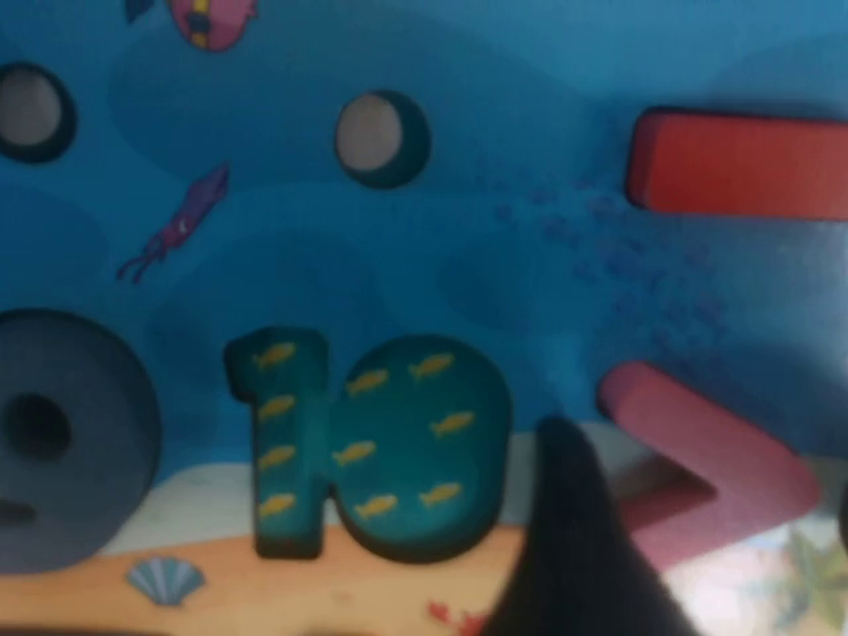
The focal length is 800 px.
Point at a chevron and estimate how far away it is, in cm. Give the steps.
Position in the image: (716, 457)
Endpoints: (673, 379), (736, 540)
Apparent size = √((736 - 673)² + (540 - 379)²) = 173 px
True size ≈ 2.7 cm
Depth = focal length · true size / apparent size = 800 · 2.7 / 173 = 12.5 cm
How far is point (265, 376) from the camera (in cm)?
11.8
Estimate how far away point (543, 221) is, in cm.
11.1
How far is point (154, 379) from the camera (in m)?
0.12
